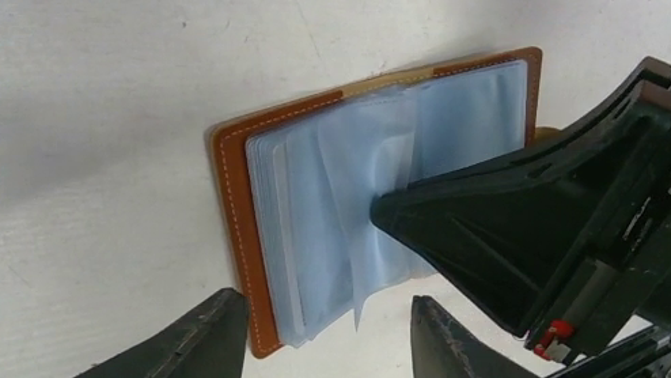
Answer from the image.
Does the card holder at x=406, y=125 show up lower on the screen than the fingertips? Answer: no
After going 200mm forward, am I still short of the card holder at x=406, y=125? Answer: no
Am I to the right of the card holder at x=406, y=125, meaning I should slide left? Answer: no
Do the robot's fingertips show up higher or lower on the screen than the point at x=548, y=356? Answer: higher
